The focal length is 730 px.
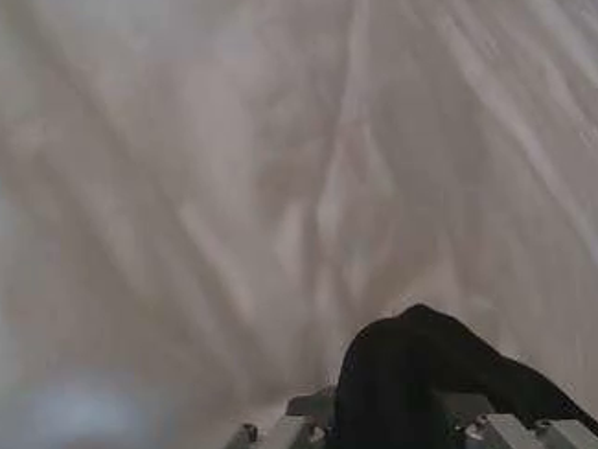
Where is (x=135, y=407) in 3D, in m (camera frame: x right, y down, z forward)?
(-0.038, 0.043, 0.172)

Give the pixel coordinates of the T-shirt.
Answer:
[396, 385]

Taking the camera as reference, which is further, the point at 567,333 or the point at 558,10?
the point at 558,10

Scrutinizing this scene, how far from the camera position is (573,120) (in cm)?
53.7

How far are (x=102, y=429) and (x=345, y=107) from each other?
0.194m

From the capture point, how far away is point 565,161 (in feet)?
1.564

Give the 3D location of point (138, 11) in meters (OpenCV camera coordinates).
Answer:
(-0.061, -0.081, 0.282)

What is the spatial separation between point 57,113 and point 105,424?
103 mm

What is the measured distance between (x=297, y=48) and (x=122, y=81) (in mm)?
93

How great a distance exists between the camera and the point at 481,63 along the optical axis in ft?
1.599

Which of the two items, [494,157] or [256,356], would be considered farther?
[494,157]

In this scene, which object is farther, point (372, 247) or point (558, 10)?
point (558, 10)

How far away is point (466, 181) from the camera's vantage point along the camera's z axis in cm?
37.1

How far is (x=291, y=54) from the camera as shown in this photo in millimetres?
318

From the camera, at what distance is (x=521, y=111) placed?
47.8 centimetres

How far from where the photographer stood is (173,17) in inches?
11.45

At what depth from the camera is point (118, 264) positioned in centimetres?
19.8

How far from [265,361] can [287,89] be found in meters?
0.134
